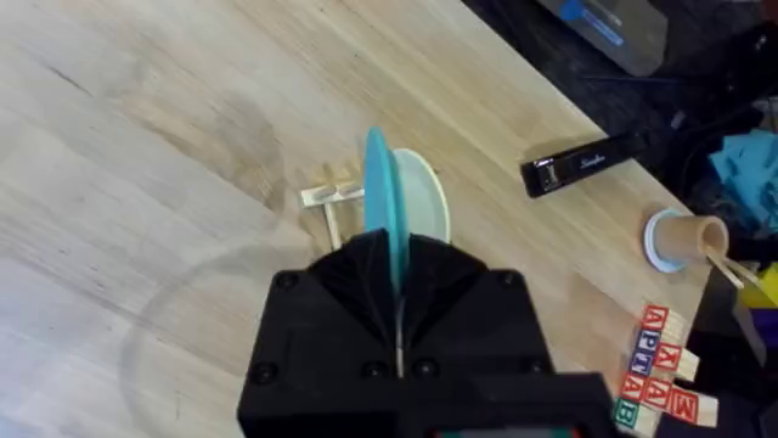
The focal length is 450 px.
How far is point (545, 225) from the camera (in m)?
0.524
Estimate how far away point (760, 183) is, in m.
1.544
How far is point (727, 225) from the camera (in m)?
1.608
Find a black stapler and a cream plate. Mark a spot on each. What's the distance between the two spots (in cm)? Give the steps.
Black stapler: pixel (590, 161), depth ~ 47.7 cm
Cream plate: pixel (426, 201), depth ~ 36.0 cm
Offset across the image ~ 19.0 cm
Depth offset = 47.7 - 36.0 = 11.7 cm
Total distance = sqrt(offset across the image**2 + depth offset**2) = sqrt(19.0**2 + 11.7**2) = 22.3 cm
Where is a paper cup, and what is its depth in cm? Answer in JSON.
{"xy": [687, 237], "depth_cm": 53.2}
